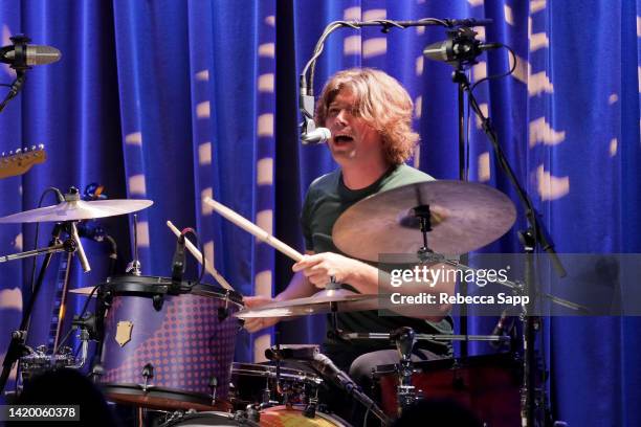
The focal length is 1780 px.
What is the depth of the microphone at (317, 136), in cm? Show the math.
Edges: (301, 136), (331, 134)
Actual size across the view: about 8.4 cm
Size in pixels = sqrt((331 - 301)^2 + (136 - 134)^2) = 30 px
Depth = focal length * actual size / size in pixels = 1780 * 8.4 / 30 = 498.4 cm
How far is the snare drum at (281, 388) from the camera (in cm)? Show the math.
Edges: (229, 385), (322, 383)
Actual size across the view: about 27.6 cm
Size in pixels = sqrt((322 - 229)^2 + (385 - 383)^2) = 93 px
Depth = focal length * actual size / size in pixels = 1780 * 27.6 / 93 = 528.3 cm
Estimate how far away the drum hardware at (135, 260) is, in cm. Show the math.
Edges: (133, 213), (133, 275)
Actual size across the view: about 22.9 cm
Size in pixels = 275 - 213 = 62 px
Depth = focal length * actual size / size in pixels = 1780 * 22.9 / 62 = 657.5 cm
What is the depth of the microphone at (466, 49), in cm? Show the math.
Edges: (422, 52), (500, 44)
Actual size across the view: about 23.8 cm
Size in pixels = sqrt((500 - 422)^2 + (52 - 44)^2) = 78 px
Depth = focal length * actual size / size in pixels = 1780 * 23.8 / 78 = 543.1 cm
